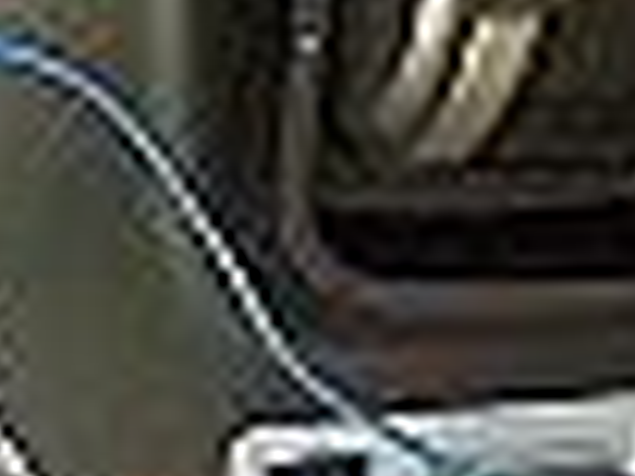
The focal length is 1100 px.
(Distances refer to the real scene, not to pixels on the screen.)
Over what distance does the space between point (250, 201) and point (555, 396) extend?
5.83 inches

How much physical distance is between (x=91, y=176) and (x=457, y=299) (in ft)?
0.408

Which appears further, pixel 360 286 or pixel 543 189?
pixel 543 189

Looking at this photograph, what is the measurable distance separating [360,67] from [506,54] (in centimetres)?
4.8

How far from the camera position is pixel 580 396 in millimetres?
420

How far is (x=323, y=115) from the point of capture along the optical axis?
335mm

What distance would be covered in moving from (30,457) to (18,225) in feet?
0.252

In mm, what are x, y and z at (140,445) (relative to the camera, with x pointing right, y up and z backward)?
(-59, -69, -356)

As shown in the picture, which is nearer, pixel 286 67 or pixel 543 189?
pixel 286 67

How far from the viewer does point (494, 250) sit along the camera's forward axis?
15.47 inches

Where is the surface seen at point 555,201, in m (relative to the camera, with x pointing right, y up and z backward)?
(0.089, 0.014, -0.437)

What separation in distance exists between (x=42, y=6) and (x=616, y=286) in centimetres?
21.1

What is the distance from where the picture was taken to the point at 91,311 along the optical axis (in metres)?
0.340

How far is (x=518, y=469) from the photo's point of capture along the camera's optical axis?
0.412 m

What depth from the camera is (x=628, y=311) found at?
16.52 inches

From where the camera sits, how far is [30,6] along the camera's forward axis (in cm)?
31.6

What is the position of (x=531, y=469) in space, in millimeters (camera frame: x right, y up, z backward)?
(77, -86, -414)

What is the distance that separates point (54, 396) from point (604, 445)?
21.0 centimetres

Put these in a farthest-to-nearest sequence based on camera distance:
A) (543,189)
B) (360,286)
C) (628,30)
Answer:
(543,189) > (360,286) > (628,30)

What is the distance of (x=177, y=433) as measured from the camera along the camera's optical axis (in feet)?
1.182

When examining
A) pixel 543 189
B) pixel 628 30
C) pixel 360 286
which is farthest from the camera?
pixel 543 189

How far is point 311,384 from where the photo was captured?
353 millimetres
